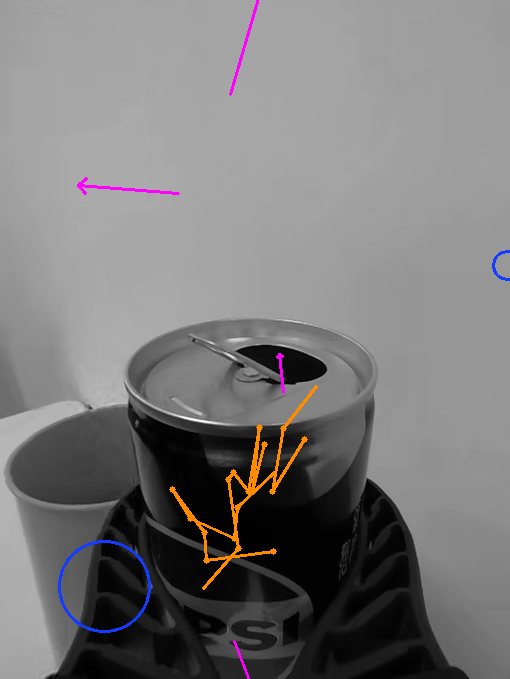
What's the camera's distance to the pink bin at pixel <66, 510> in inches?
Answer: 11.6
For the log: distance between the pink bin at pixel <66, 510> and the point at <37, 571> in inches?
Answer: 3.7
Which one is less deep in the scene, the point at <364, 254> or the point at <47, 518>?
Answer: point at <47, 518>
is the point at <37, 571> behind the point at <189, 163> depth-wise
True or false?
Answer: false
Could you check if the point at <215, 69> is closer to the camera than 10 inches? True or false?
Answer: false
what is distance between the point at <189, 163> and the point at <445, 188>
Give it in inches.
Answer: 11.8
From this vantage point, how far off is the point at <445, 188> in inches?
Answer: 11.6
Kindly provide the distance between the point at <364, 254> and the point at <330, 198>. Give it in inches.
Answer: 2.3
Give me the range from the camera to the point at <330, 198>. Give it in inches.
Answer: 14.3
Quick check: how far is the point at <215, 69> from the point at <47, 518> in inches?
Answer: 17.3
